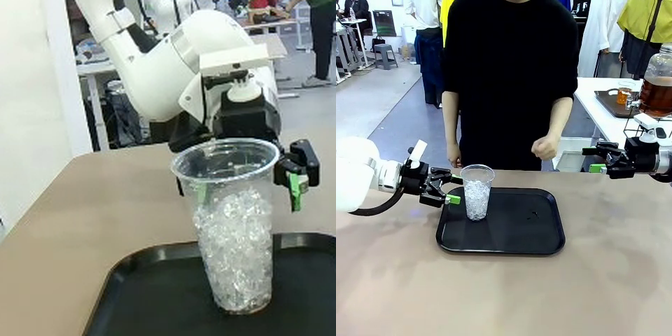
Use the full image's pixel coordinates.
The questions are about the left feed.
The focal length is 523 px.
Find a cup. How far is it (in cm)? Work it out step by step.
Position in the image: (234, 218)
Edge pixels: (226, 138), (226, 311)
Size in pixels = 311 - 138 = 173 px
True size: about 15.2 cm
Distance from the camera = focal length * true size / size in pixels = 523 * 15.2 / 173 = 46.0 cm
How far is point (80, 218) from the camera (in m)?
0.719
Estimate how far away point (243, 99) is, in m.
0.569
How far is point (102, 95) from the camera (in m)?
3.618
